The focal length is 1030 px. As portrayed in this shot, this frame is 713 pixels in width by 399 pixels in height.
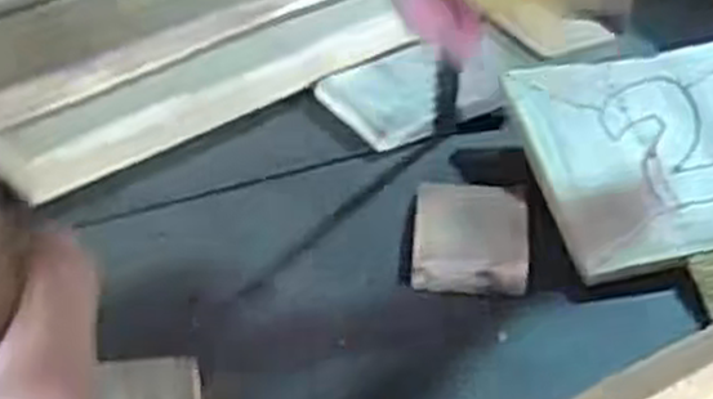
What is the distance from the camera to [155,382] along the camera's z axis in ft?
1.464

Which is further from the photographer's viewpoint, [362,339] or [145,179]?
[145,179]

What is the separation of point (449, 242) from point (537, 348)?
77mm

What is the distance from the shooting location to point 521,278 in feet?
1.715

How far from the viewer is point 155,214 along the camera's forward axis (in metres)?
0.552

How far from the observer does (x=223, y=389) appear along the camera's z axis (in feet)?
1.530

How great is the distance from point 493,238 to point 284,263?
4.32 inches

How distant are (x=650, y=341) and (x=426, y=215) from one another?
137mm

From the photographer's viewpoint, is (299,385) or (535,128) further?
(535,128)

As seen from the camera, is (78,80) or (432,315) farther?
(78,80)

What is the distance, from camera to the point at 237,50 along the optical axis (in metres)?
0.614

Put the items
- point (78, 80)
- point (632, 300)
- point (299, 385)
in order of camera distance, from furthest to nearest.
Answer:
point (78, 80) > point (632, 300) > point (299, 385)

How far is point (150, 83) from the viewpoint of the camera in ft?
1.951

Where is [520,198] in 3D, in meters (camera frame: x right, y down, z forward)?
(0.090, 0.000, 0.561)

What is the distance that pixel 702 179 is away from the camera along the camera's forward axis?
56.2 centimetres

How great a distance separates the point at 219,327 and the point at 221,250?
0.179 feet

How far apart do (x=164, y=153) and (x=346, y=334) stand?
16.3 centimetres

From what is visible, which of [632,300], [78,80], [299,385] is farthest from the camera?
[78,80]

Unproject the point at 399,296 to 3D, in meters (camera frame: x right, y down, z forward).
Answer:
(0.022, 0.049, 0.522)

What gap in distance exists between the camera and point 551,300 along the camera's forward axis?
20.38 inches

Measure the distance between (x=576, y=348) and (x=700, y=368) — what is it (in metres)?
0.073

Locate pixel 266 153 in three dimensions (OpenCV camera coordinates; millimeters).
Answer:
(-52, -26, 603)

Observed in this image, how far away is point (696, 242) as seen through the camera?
53.7 cm
